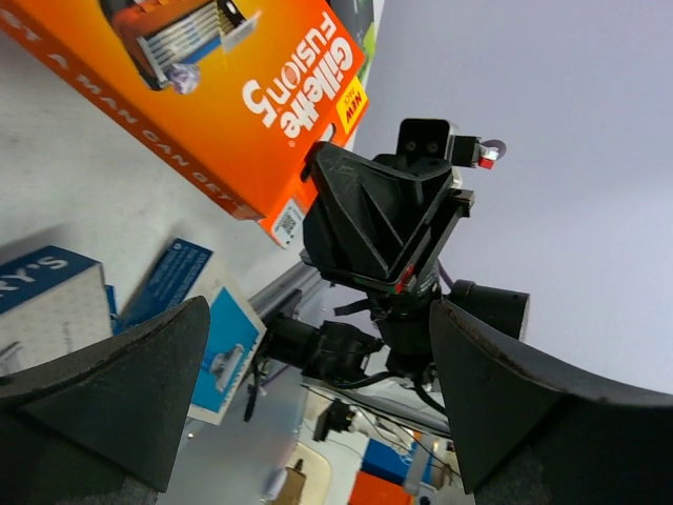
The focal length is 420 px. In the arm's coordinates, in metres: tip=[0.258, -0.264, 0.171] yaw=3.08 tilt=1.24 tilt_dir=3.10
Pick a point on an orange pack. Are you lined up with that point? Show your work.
Orange pack: pixel (229, 88)
Going straight down, the gripper lands: left of the picture
Gap right in the picture: about 0.046 m
Gap up in the picture: about 0.050 m
Picture right, in the arm's axes = (cos(yaw), sin(yaw)) = (cos(3.08), sin(3.08)) = (-0.998, 0.062)
Picture up, in the arm's axes = (-sin(yaw), cos(yaw)) = (-0.062, -0.998)
Move = gap right * picture right + gap up * picture up = 0.046 * (-0.998, 0.062) + 0.050 * (-0.062, -0.998) = (-0.049, -0.047) m
Goal = tip + move = (0.258, -0.264) + (-0.049, -0.047) = (0.209, -0.311) m
Length of the move = sqrt((-0.049)^2 + (-0.047)^2) = 0.068 m
Lined up (within 0.02 m)? 0.068 >= 0.02, so no
